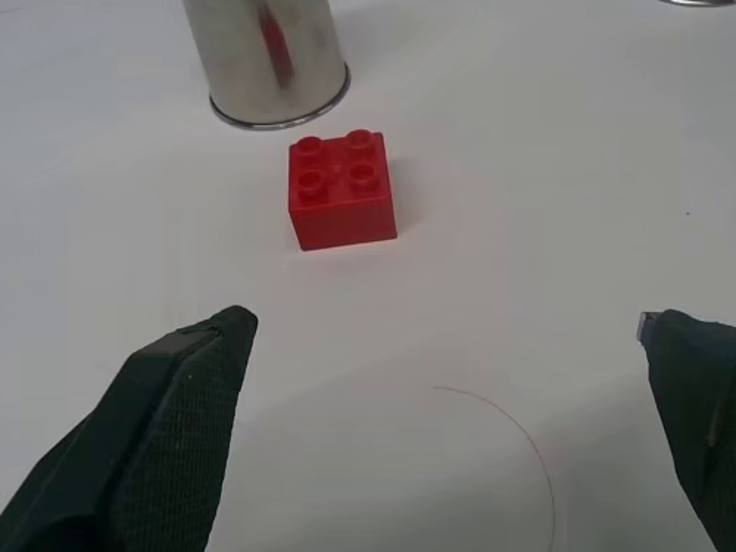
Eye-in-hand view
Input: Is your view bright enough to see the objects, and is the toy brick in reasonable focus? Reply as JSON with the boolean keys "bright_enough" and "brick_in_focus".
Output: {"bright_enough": true, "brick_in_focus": true}
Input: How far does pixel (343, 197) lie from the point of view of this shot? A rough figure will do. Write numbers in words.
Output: one hundred seventy-three millimetres
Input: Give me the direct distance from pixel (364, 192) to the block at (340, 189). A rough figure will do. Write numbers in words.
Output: seven millimetres
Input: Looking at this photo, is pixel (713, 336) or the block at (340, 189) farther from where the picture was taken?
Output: the block at (340, 189)
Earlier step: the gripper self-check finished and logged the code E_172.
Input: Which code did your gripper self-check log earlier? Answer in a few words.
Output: The code was E_172.
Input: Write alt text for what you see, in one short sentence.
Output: A red toy brick sits on a white surface near a shiny metal container, with dark gripper fingers on either side.
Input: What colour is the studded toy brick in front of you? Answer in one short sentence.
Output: The toy brick is red.
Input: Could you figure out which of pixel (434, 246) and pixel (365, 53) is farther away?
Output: pixel (365, 53)
